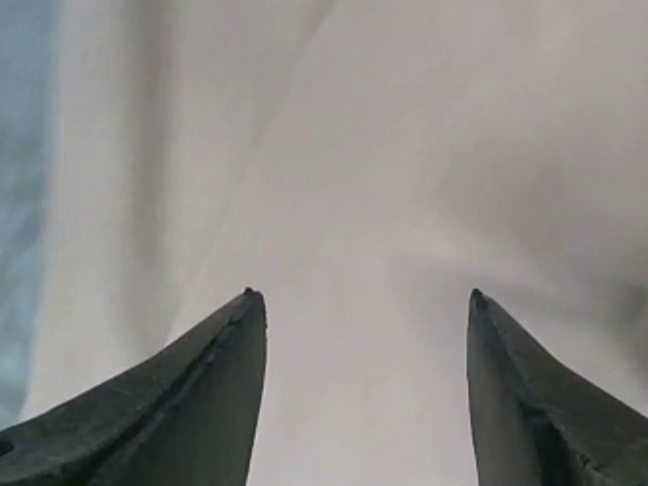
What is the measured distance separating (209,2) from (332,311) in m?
0.093

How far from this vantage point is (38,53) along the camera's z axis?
243 millimetres

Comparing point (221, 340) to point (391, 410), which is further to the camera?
point (391, 410)

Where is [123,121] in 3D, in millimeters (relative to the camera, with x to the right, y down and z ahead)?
(-60, -37, 236)

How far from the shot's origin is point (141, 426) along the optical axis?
0.087m

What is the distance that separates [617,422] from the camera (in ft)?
0.274

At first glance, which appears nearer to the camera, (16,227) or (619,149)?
(619,149)

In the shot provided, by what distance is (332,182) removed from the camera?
21.2cm

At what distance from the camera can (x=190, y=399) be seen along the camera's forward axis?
0.099m

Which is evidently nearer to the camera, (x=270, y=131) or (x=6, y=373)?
(x=270, y=131)

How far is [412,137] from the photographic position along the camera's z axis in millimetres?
198

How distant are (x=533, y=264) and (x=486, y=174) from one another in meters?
0.026

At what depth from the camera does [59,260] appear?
0.265 m

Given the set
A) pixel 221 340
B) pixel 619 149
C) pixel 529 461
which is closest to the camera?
pixel 529 461

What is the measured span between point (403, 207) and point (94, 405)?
4.90 inches

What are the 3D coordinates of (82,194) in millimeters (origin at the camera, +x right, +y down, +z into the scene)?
(-76, -16, 252)

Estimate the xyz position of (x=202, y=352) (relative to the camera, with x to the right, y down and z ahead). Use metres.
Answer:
(-0.017, 0.016, 0.113)

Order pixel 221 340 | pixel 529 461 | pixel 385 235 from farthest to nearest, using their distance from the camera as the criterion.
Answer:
pixel 385 235 > pixel 221 340 > pixel 529 461

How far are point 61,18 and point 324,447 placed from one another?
15.3cm

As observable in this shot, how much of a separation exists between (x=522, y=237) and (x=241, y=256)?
8.5 cm

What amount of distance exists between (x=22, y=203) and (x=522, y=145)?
169mm

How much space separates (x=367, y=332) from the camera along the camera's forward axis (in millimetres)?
222

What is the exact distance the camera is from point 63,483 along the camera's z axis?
0.065 meters
